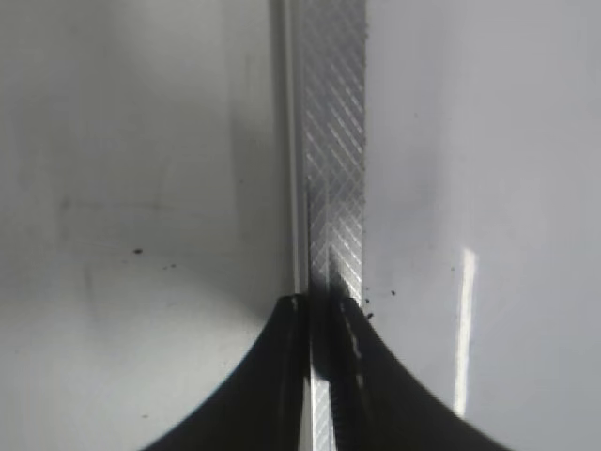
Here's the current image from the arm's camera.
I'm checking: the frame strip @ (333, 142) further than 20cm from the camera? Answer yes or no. no
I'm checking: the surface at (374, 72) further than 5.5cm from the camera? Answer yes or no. yes
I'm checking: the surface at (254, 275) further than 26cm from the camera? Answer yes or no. no
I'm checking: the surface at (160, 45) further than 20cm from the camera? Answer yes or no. no
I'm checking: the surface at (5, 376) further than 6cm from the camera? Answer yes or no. yes
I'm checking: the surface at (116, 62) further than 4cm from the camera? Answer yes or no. yes
